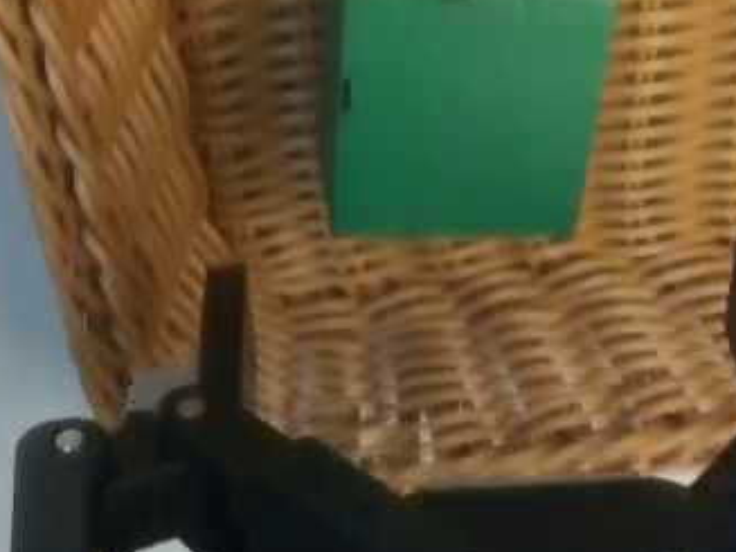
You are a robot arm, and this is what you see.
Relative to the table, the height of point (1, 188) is 0 millimetres.
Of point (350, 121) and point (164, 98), point (350, 121) is higher.
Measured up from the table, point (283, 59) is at 16 millimetres.
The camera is 307 millimetres above the table.
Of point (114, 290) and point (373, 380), point (114, 290) is higher.
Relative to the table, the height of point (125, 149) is 48 millimetres.
